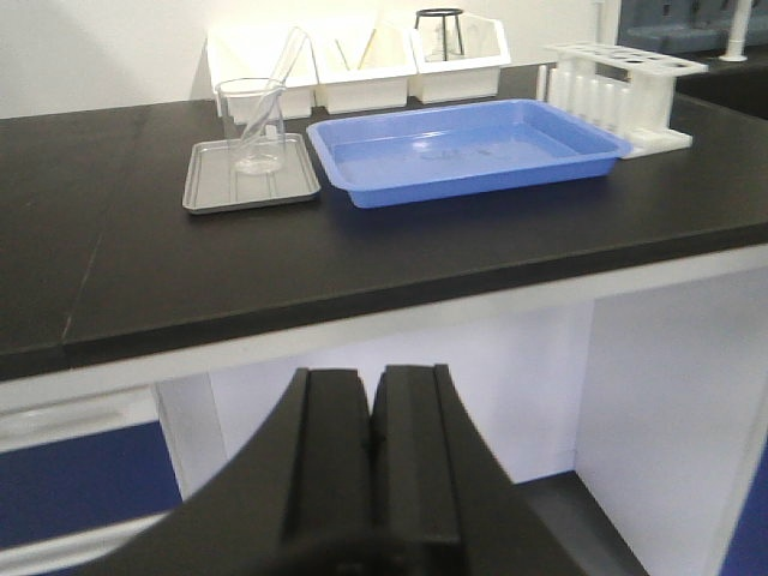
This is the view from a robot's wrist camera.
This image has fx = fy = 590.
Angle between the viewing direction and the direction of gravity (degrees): 58
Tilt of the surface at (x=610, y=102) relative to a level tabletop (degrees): 73
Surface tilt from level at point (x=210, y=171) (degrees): 1
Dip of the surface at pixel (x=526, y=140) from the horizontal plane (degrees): 2
